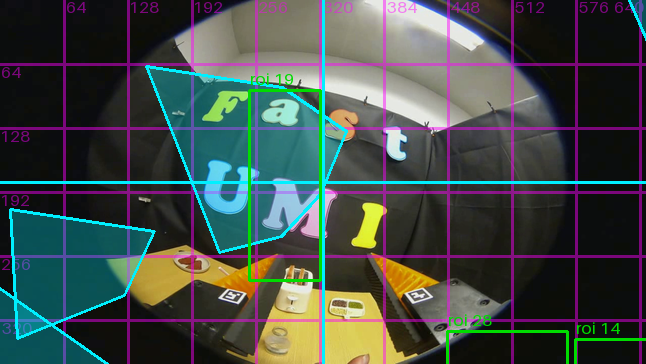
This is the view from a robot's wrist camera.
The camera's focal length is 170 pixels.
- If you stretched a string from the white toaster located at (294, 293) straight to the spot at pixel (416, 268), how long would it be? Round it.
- 30 inches
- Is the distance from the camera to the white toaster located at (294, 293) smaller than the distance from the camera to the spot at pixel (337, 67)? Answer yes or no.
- yes
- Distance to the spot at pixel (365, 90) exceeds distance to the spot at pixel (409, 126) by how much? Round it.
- 7 inches
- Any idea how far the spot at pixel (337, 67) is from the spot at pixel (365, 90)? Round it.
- 18 inches
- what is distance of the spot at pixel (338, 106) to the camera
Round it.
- 38 inches
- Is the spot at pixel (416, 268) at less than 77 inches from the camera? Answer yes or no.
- yes
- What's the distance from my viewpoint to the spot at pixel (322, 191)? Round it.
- 33 inches
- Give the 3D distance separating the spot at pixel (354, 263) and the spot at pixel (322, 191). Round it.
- 19 inches
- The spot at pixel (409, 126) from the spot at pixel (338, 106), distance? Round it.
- 20 inches
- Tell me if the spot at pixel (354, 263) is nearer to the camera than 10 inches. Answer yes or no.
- no
